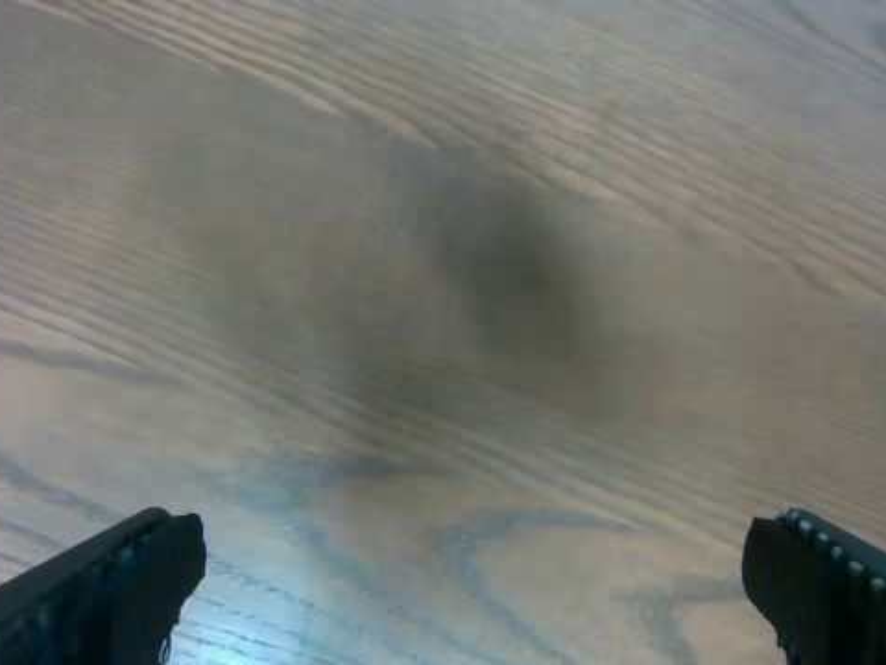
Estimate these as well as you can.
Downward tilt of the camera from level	71°
